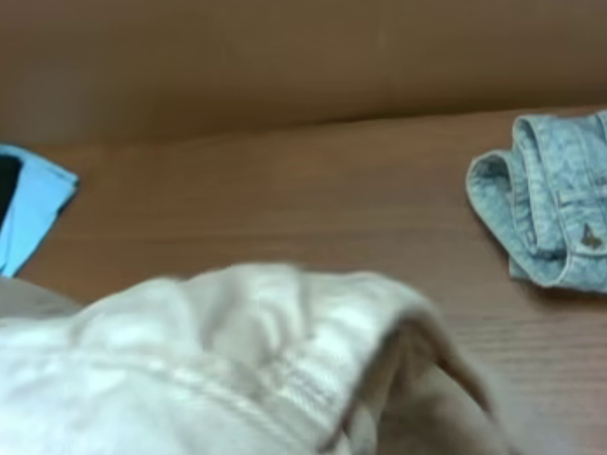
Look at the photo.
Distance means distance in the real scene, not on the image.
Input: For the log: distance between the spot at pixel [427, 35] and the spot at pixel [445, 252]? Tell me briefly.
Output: Estimated: 23.0 cm.
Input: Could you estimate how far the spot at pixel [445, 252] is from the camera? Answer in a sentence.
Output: I'd estimate 61.8 cm.
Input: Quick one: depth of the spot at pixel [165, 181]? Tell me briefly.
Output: 77.8 cm from the camera.
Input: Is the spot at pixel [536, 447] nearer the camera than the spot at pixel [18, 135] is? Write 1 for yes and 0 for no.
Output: 1
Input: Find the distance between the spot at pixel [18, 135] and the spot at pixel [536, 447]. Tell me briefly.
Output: Best guess: 79.9 cm.
